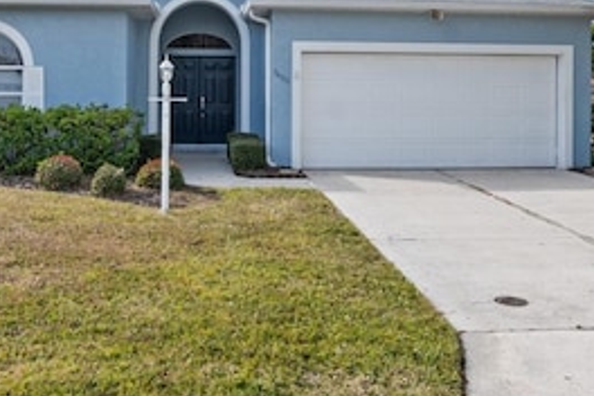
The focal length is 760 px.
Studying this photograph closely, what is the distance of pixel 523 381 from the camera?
4.35m

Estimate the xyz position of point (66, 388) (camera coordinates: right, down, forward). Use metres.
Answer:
(-1.17, 0.94, 3.94)

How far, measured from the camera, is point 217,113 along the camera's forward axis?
16487 mm

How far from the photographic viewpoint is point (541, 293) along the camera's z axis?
19.7 ft

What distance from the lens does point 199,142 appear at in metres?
16.4

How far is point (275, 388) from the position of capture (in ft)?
13.3

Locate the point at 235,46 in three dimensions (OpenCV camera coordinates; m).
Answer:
(-1.35, -3.29, 16.09)

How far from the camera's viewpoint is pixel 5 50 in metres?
12.2

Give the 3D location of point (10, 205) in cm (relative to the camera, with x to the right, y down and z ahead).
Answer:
(-306, 7, 804)

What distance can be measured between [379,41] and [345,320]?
334 inches

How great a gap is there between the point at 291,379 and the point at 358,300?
1463 mm

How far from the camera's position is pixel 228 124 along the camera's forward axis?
54.3 feet

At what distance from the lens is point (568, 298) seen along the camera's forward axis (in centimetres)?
590

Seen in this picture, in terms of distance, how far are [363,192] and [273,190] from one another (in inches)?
48.7

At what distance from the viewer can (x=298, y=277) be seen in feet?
19.7

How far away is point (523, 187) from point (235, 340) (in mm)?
7695
